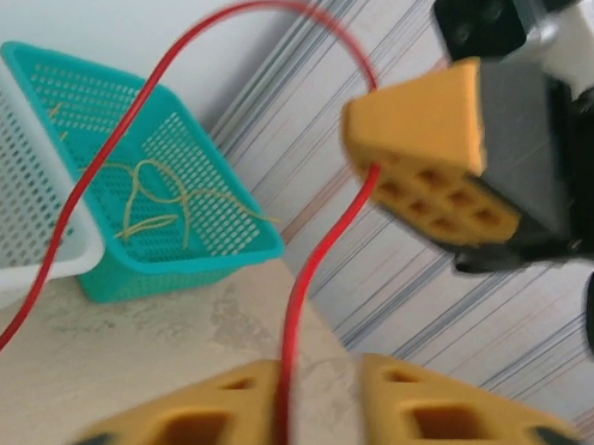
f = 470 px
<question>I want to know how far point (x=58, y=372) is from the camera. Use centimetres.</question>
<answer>Approx. 42.6 cm</answer>
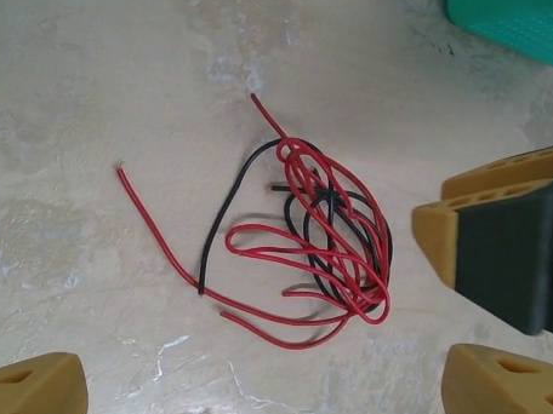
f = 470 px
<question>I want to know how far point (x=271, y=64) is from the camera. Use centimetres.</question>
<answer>Approx. 31.0 cm</answer>
